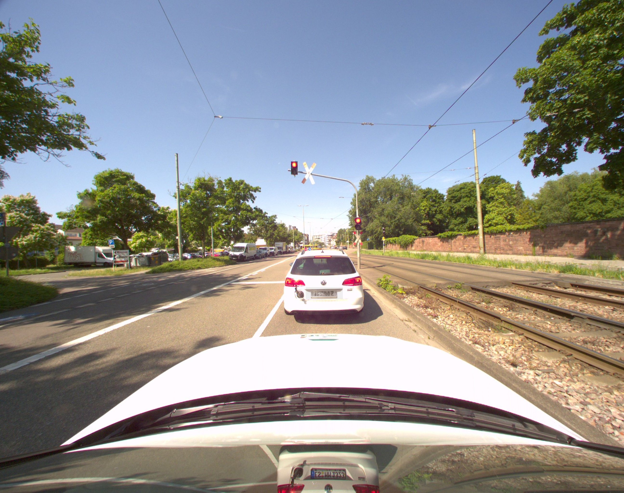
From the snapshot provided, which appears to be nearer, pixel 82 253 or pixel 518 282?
pixel 518 282

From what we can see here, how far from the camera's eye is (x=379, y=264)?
1577 cm

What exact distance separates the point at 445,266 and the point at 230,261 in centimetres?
2206

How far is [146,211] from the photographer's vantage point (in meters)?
24.3

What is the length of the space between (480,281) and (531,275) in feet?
8.57

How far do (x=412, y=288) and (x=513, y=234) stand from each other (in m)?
15.7

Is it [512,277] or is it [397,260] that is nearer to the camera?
[512,277]

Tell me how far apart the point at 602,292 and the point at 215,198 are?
2768 cm

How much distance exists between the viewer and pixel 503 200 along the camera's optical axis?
67220 mm

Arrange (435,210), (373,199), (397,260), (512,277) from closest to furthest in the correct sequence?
(512,277) → (397,260) → (373,199) → (435,210)

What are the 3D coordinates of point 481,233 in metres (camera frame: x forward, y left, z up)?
(19.93, -14.12, 0.99)

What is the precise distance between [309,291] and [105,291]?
10.7m

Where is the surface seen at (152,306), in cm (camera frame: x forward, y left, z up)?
(634, 446, -164)

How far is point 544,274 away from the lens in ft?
28.6

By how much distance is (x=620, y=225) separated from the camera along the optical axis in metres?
11.2

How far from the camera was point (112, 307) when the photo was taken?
6.64m

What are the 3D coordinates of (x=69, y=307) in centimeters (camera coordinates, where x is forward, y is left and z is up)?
(707, 748, -186)

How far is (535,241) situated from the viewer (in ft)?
51.7

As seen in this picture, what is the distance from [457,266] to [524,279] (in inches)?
203

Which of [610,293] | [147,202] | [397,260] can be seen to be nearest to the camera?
[610,293]

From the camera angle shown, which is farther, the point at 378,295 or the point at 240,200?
the point at 240,200

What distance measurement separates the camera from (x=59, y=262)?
38126mm

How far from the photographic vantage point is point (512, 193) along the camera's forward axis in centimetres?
6768
